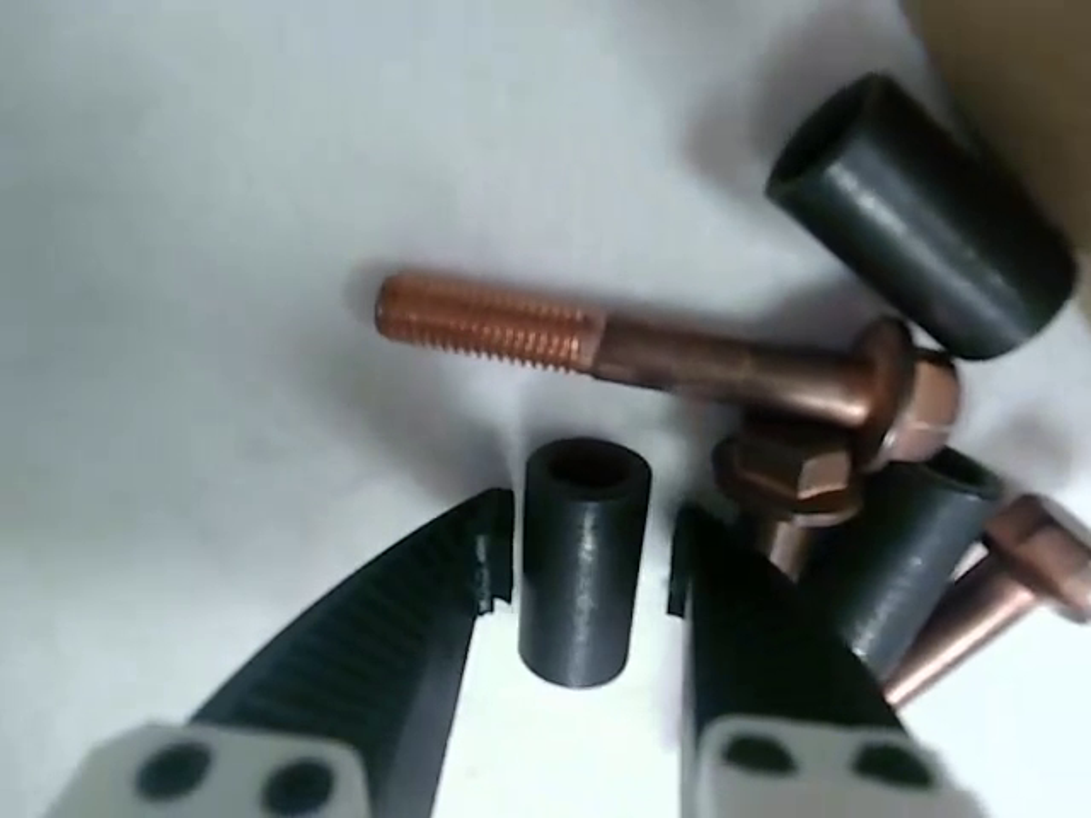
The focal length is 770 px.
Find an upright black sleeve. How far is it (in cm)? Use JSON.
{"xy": [583, 559], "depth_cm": 10.1}
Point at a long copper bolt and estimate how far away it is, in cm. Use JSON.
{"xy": [648, 350], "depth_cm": 9.1}
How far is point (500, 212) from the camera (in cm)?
9.3
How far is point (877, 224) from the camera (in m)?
0.08
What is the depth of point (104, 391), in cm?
10.6
